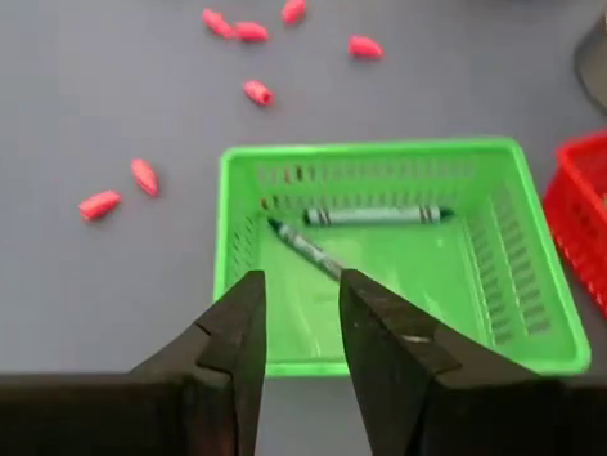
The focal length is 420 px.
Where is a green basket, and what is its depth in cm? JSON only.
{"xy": [472, 267], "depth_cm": 23.6}
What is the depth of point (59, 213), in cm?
27.8
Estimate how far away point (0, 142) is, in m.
0.31
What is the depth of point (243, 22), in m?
0.35
